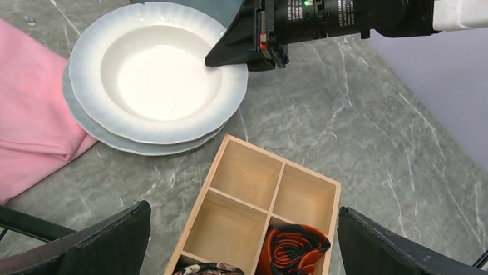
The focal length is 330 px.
finger-to-white plate located at 142,80 gap:
339 mm.
finger-to-wooden tray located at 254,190 gap:
280 mm.
